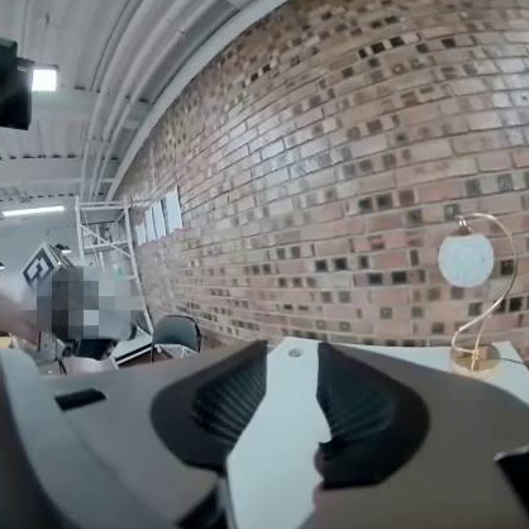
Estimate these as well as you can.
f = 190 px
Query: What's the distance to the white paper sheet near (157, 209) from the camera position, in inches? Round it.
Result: 55
